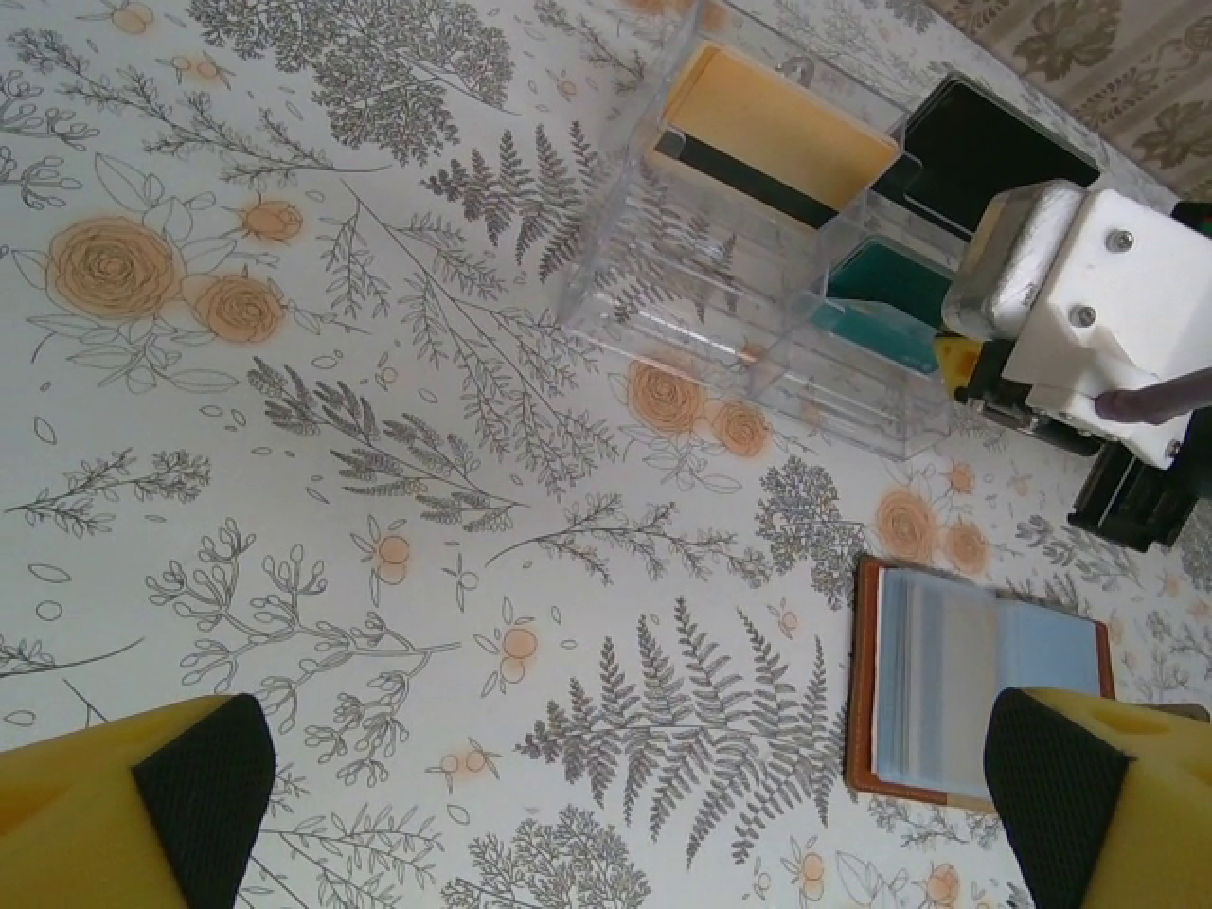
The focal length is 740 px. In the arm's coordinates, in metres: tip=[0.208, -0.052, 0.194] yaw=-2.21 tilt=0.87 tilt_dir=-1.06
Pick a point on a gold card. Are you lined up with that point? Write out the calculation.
Gold card: at (777, 137)
Going straight down, the gripper lands at: (389, 711)
Offset right in the image ≈ 0.117 m
Offset up in the image ≈ 0.214 m
Image right, in the arm's axes = (cos(yaw), sin(yaw)) = (cos(-2.21), sin(-2.21)) = (-0.597, -0.803)
Image up, in the arm's axes = (-sin(yaw), cos(yaw)) = (0.803, -0.597)
Move = offset right × image right + offset up × image up = 0.117 × (-0.597, -0.803) + 0.214 × (0.803, -0.597) = (0.102, -0.222) m
Target = tip + move = (0.208, -0.052) + (0.102, -0.222) = (0.310, -0.274) m
Length of the move = √(0.102² + (-0.222)²) = 0.244 m
Lined up (within 0.02 m)? 0.244 ≥ 0.02, so no
